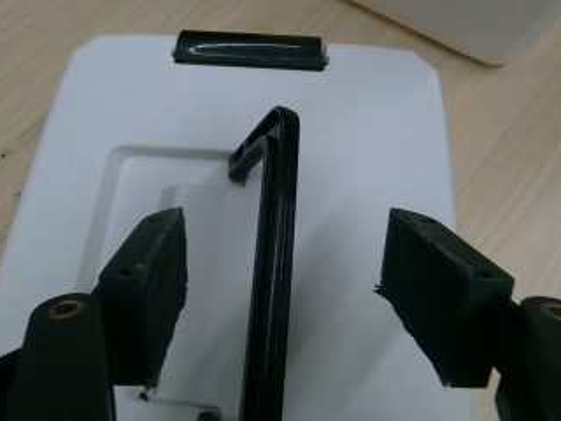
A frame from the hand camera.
1. After exchanging the positions of the thin black handle and the black latch, would the camera see the black latch as the more distant of the two?
no
2. Switching sharp focus from the thin black handle to the black latch, should the focus distance move nearer or farther?
farther
